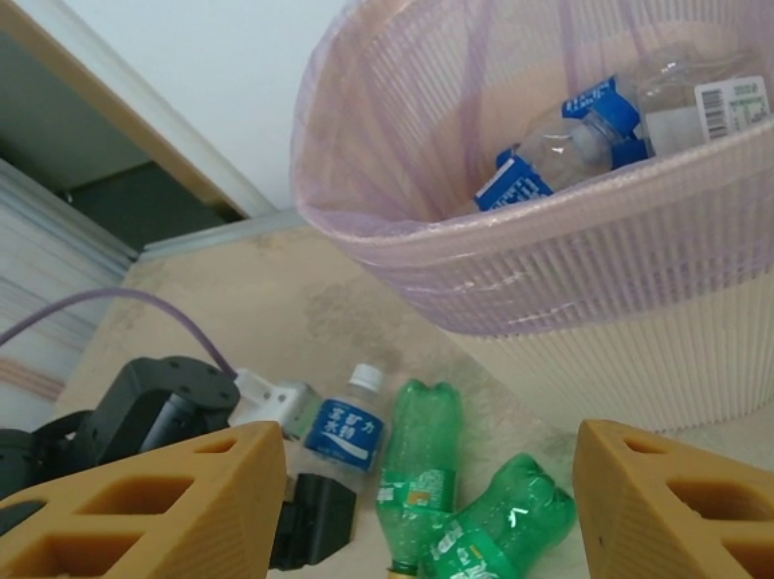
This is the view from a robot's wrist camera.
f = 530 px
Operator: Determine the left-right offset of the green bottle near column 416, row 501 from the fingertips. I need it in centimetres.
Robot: 1.0 cm left
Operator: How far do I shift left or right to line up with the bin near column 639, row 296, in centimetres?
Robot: 8.7 cm right
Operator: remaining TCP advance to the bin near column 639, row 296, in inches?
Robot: 4.8 in
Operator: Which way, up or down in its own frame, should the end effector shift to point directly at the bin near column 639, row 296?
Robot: down
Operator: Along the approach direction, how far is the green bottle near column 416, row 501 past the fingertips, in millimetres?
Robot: 201 mm
